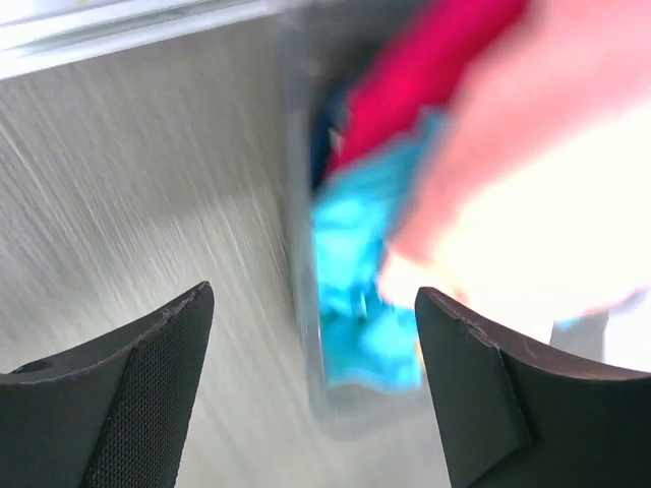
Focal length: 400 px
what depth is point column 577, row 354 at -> From where the picture was taken, point column 577, row 354 is about 57.1 centimeters away.
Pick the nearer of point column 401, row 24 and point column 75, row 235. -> Comparing how far point column 401, row 24 and point column 75, row 235 are from the camera, the nearer is point column 75, row 235.
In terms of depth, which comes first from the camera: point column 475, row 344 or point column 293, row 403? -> Out of point column 475, row 344 and point column 293, row 403, closest to the camera is point column 475, row 344.
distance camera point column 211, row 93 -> From the viewpoint of this photo, point column 211, row 93 is 27.2 centimeters away.
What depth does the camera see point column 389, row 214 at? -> Point column 389, row 214 appears at a camera distance of 26.3 centimeters.
